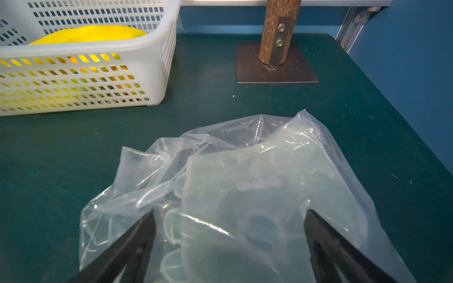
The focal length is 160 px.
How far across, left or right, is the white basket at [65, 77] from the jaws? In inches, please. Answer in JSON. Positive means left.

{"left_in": 8.3}

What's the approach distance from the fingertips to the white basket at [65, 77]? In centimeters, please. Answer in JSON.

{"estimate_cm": 15.2}

